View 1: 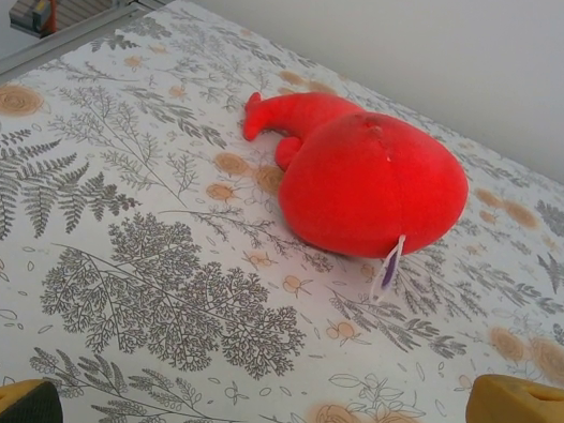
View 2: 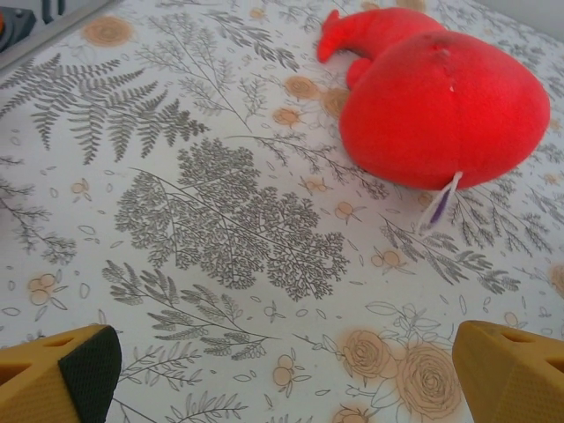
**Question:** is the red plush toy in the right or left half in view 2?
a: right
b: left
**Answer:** a

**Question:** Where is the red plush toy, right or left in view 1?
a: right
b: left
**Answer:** a

